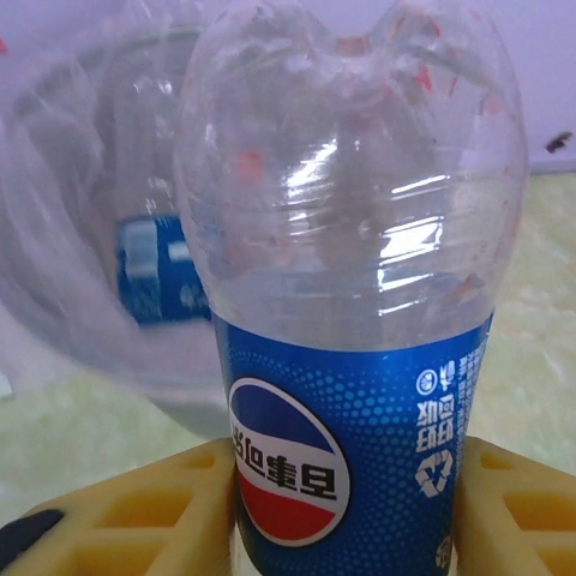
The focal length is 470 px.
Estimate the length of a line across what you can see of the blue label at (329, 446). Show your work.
True size ~ 3.6 cm
Edge pixels: (234, 446), (460, 447)
Apparent size = sqrt((460 - 234)**2 + (447 - 446)**2) = 226 px
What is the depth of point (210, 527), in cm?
6.6
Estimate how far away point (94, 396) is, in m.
0.470
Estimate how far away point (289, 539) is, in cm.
7.2
